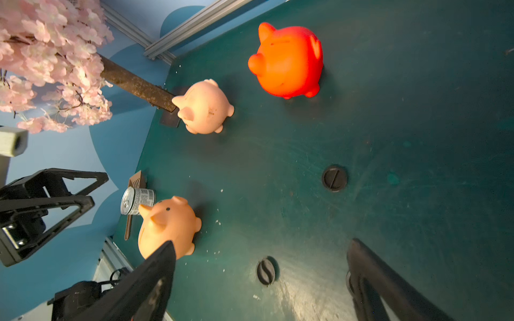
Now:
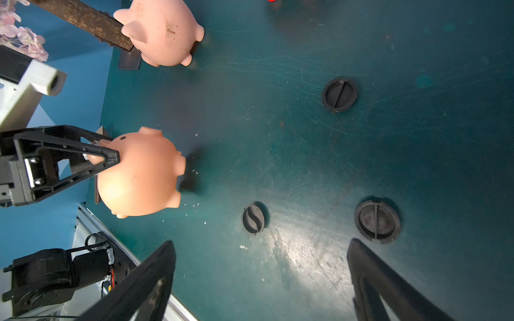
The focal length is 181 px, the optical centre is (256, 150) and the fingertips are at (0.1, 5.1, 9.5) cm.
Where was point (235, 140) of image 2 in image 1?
[254, 200]
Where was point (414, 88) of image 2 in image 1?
[386, 182]
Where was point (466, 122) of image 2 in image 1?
[422, 214]
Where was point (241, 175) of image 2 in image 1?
[257, 231]
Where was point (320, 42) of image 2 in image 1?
[321, 136]
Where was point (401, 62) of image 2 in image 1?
[377, 161]
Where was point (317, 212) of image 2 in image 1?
[318, 272]
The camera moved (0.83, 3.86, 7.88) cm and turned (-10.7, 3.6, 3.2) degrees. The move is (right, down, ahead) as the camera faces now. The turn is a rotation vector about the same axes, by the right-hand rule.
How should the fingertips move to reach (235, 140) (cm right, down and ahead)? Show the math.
Same point in image 1: (254, 200)
Lens distortion: small, but non-square pixels can throw off triangulation
Estimated depth ~ 27.3 cm
Right of the camera = (x - centre x) * depth / focal length = (235 - 256) * 27.3 / 181 = -3.2 cm
Down from the camera = (y - centre y) * depth / focal length = (140 - 150) * 27.3 / 181 = -1.5 cm
From the fingertips = (right, down, depth) - fingertips = (-3.2, -1.5, 27.3) - (0.1, 5.1, 9.5) = (-3.3, -6.6, 17.8) cm
Between the fingers? no
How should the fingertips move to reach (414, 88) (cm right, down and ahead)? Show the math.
Same point in image 1: (386, 182)
Lens distortion: small, but non-square pixels can throw off triangulation
Estimated depth ~ 16.6 cm
Right of the camera ~ 14.5 cm
Down from the camera ~ -5.3 cm
From the fingertips = (right, down, depth) - fingertips = (14.5, -5.3, 16.6) - (0.1, 5.1, 9.5) = (14.4, -10.4, 7.1) cm
Between the fingers? no
